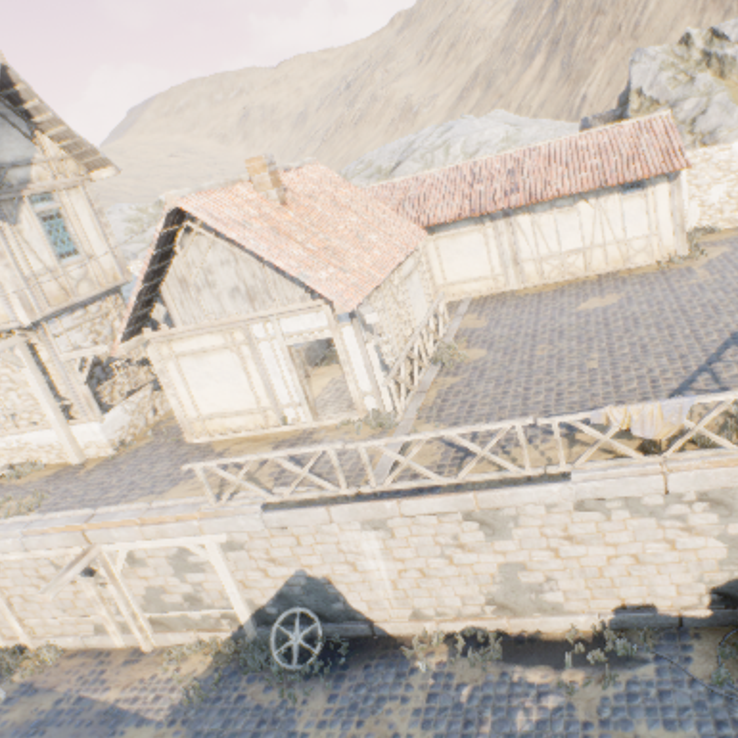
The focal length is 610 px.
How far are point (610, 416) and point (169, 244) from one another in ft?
33.2

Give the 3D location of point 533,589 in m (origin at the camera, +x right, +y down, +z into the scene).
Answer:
(3.14, 4.17, 11.20)

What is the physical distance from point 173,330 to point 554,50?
200 feet

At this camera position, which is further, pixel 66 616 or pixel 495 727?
pixel 66 616

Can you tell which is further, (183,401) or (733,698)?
(183,401)

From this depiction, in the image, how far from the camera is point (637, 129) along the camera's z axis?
20655 mm

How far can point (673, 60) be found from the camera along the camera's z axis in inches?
1095

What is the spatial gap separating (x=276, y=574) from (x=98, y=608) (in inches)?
189

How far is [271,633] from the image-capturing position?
13.5m

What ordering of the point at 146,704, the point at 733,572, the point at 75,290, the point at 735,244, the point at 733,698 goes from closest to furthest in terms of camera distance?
1. the point at 733,698
2. the point at 733,572
3. the point at 146,704
4. the point at 75,290
5. the point at 735,244

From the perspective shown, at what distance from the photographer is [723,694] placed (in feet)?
29.6

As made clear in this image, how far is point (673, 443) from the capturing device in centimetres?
941

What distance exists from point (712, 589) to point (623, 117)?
26.0 meters

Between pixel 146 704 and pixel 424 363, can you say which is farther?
pixel 424 363

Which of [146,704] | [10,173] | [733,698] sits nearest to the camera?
[733,698]

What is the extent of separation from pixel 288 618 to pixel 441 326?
9456 mm

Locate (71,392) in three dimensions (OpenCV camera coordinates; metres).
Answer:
(-7.81, 0.63, 17.47)

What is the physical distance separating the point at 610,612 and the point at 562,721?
2220 mm

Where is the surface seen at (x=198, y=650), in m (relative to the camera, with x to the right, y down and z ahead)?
(-3.70, 6.27, 14.06)

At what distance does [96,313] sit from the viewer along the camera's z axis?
60.7ft

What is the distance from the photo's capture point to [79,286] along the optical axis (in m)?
17.9

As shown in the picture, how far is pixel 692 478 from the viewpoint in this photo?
928 centimetres

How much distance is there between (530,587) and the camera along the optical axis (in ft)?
36.8
